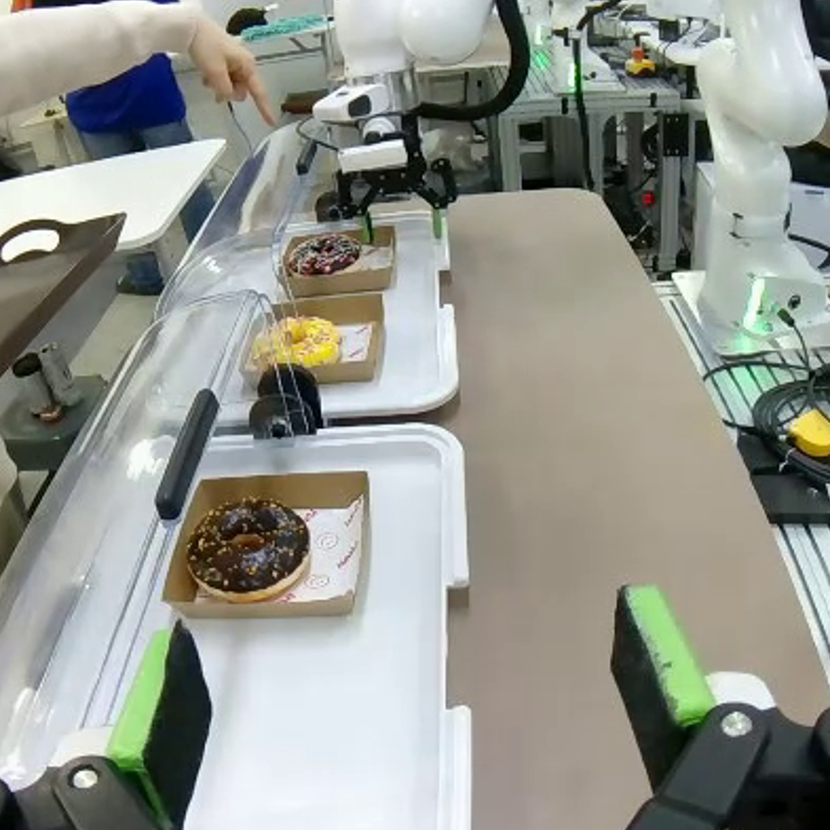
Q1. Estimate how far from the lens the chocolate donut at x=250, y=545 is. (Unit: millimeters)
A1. 557 mm

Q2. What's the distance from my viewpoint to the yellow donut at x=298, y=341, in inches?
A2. 30.8 in

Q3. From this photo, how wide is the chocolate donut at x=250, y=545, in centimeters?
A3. 9.2 cm

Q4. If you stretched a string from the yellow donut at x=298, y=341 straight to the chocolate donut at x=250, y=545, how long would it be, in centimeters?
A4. 28.1 cm

